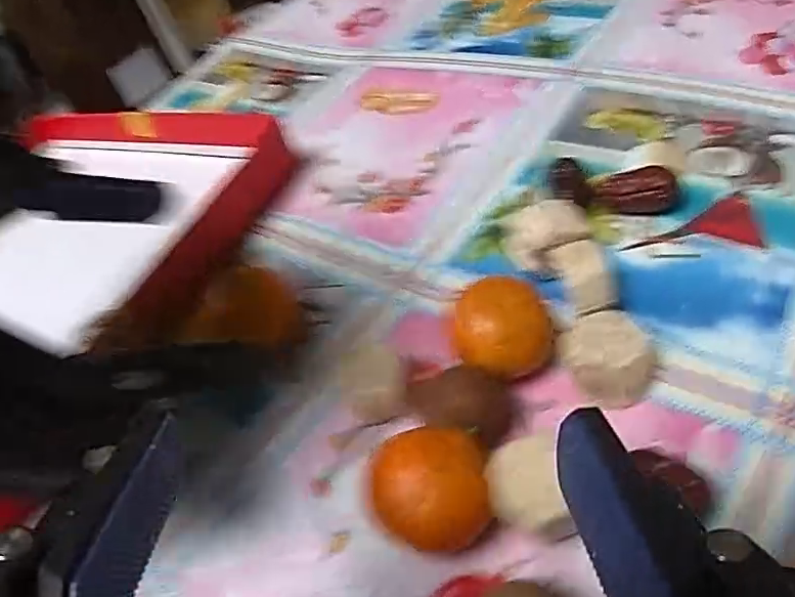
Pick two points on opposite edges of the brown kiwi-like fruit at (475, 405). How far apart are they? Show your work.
True size ≈ 3.1 cm
Endpoints: (414, 379), (512, 422)
Size in pixels = √((512 - 414)² + (422 - 379)²) = 107 px
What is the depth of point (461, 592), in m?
0.144
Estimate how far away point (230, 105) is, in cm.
40.6
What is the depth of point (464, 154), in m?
0.281
